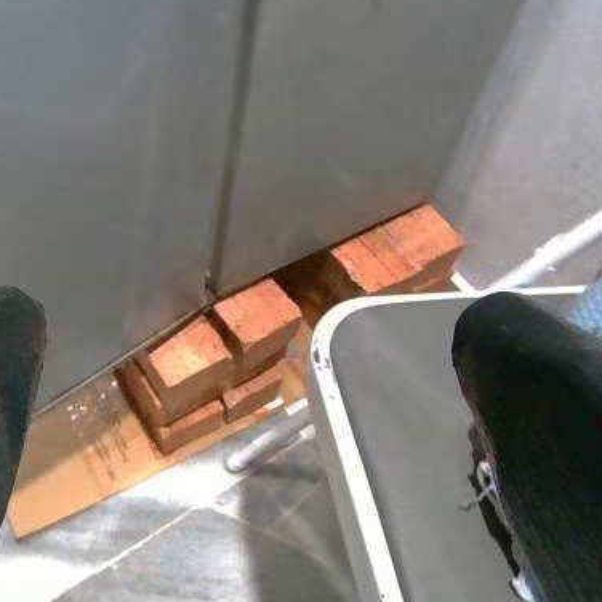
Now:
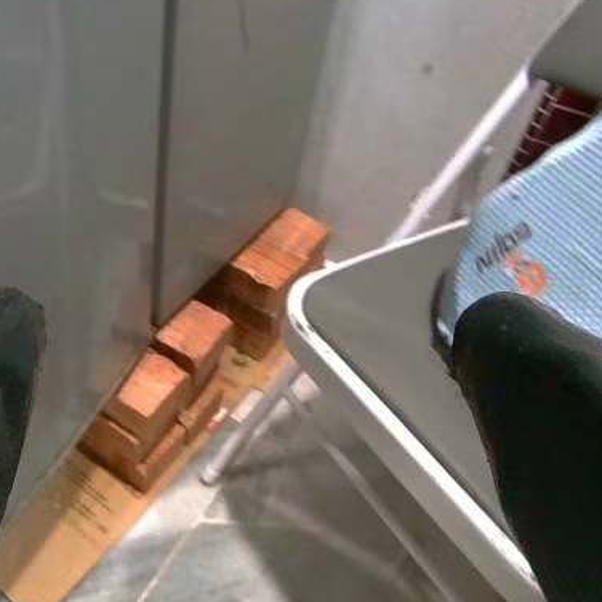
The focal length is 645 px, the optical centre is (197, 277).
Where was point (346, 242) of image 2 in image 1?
[482, 263]
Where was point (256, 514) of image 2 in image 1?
[268, 521]
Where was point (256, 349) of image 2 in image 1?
hidden
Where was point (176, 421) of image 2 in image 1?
[218, 397]
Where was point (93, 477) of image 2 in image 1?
[123, 422]
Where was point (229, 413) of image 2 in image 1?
[284, 406]
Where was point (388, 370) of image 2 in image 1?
[396, 445]
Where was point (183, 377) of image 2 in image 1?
[224, 357]
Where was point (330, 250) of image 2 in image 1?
[461, 266]
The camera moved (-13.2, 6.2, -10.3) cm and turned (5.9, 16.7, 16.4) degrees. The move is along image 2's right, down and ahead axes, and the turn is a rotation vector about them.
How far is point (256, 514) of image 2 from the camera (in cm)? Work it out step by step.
In image 1: (268, 521)
Lens distortion: small
With the camera's turn undone = (268, 521) rotated by (-5.9, -16.7, -16.4) degrees = (159, 594)
Shift in x = 159 - 256 = -97 px
Pixels from centre = 159 - 197 = -38 px
Depth = (focal length * move right - pixels from centre * move ahead) / shift = (645 * (-13.2) - (-38) * (-10.3)) / (-97) = (-8514 - 391.4) / (-97) = -8905.4 / (-97) = 91.8 cm
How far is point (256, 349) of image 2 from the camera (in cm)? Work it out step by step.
In image 1: hidden, so can't triangulate
Estimated depth: about 106.6 cm
